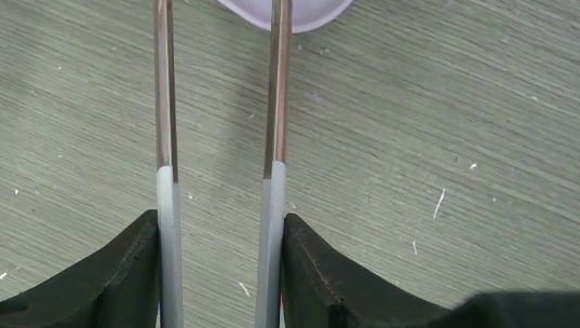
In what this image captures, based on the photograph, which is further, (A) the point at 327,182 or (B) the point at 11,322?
(A) the point at 327,182

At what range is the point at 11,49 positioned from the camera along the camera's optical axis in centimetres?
23.4

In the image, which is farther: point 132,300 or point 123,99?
point 123,99

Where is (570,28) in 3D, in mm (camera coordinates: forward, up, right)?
(230, 62, 127)

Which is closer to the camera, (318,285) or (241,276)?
(318,285)

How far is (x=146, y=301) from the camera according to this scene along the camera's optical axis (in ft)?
0.347

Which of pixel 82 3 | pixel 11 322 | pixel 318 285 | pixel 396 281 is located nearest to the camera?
pixel 11 322

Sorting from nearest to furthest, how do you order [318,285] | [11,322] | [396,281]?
[11,322] < [318,285] < [396,281]

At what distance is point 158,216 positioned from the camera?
13.0 cm

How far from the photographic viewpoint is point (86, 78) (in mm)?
238

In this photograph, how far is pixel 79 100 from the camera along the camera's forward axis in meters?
0.241

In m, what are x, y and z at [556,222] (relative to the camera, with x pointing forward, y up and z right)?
(0.252, -0.030, 0.132)

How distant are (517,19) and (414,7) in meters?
0.047

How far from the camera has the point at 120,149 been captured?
247 mm

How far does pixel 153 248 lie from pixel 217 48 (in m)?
0.141

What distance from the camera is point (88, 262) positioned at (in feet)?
0.308

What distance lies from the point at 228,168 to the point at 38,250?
128mm

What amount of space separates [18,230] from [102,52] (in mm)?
120

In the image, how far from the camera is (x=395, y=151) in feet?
0.803

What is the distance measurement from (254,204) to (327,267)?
6.22 inches

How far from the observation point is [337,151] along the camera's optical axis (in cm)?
24.5

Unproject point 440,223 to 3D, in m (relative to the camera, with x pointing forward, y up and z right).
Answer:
(0.253, -0.031, 0.076)

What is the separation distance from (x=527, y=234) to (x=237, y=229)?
0.489ft
